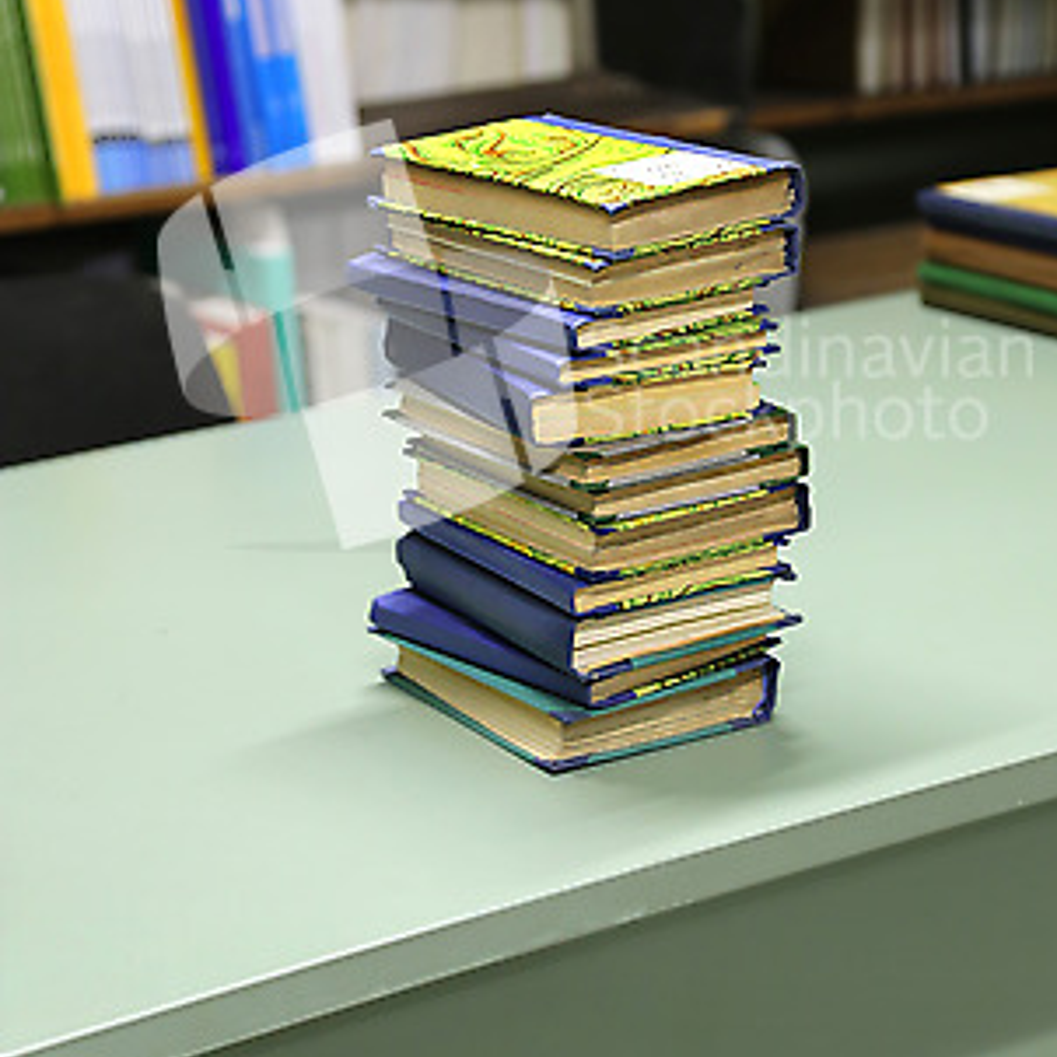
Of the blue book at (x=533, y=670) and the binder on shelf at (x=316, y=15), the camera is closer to the blue book.
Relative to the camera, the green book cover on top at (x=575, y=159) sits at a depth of 1.5 metres.
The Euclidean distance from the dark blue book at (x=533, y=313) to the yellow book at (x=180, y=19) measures 1.3 metres.
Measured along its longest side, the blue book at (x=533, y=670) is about 0.2 metres.
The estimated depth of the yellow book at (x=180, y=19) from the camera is 2.7 metres.
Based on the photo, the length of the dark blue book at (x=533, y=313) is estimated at 0.2 metres.
